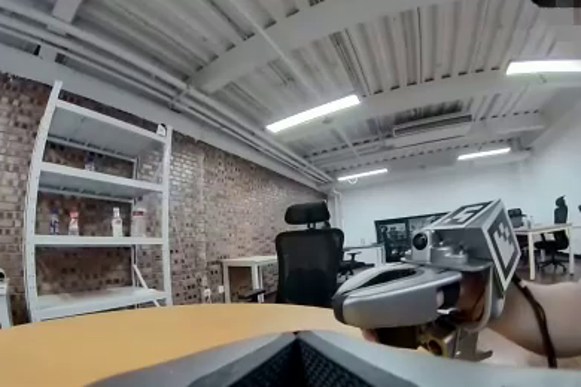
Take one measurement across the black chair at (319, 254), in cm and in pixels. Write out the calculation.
Real size ≈ 49.0 cm
Endpoints: (276, 254), (343, 254)
Size in the image = 343 − 276 = 67 px
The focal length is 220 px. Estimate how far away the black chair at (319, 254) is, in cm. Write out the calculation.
Distance = focal length × real size ÷ size in the image = 220 × 49.0 ÷ 67 = 160.9 cm
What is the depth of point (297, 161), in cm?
454.7
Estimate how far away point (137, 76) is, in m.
1.730
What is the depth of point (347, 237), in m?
5.322
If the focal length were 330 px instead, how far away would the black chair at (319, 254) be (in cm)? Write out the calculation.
Distance = focal length × real size ÷ size in the image = 330 × 49.0 ÷ 67 = 241.3 cm
